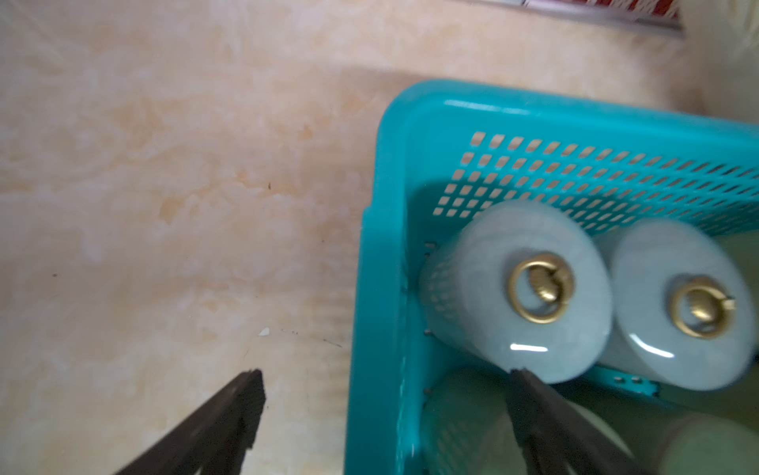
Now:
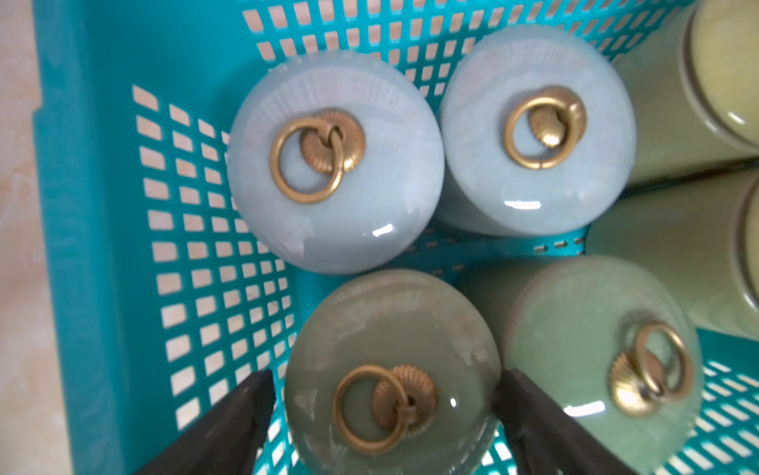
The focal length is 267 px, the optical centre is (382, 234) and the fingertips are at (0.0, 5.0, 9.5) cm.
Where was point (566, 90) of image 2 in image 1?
[719, 284]
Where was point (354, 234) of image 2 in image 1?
[554, 354]
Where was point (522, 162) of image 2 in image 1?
[681, 328]
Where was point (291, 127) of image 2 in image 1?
[531, 263]
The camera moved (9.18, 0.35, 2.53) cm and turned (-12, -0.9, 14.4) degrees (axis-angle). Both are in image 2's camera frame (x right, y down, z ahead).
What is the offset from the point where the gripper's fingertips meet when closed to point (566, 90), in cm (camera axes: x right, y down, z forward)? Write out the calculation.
Match in image 1: (719, 284)
Lens distortion: small
With the camera's turn undone = (719, 284) rotated by (12, 0.9, -14.4) degrees = (731, 140)
Shift in x = 731 - 566 = 165 px
Pixels from centre = 731 - 382 = 349 px
Depth = (focal length · move right - pixels from centre · move ahead) / shift = (267 · 9.18 - 349 · 2.53) / 165 = (2451.06 - 882.97) / 165 = 1568.09 / 165 = 9.5 cm
Right of the camera ≈ 6.6 cm
Down from the camera ≈ -4.8 cm
From the fingertips = (right, down, depth) - fingertips = (6.6, -4.8, 9.5) - (0.0, 5.0, 9.5) = (6.6, -9.8, 0.0) cm
Would closing now pinch that exact spot? no
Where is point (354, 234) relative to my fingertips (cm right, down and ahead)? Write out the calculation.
Match in image 1: (554, 354)
Lens distortion: small
With the camera's turn undone = (554, 354) rotated by (12, 0.9, -14.4) degrees = (568, 249)
Shift in x = 568 - 354 = 214 px
Pixels from centre = 568 - 382 = 186 px
Depth = (focal length · move right - pixels from centre · move ahead) / shift = (267 · 9.18 - 186 · 2.53) / 214 = (2451.06 - 470.58) / 214 = 1980.48 / 214 = 9.3 cm
Right of the camera = (x - centre x) · depth / focal length = (354 - 382) · 9.3 / 267 = -1.0 cm
Down from the camera = (y - centre y) · depth / focal length = (234 - 234) · 9.3 / 267 = 0.0 cm
From the fingertips = (right, down, depth) - fingertips = (-1.0, 0.0, 9.3) - (0.0, 5.0, 9.5) = (-1.0, -5.0, -0.2) cm
Would closing now pinch that exact spot? no
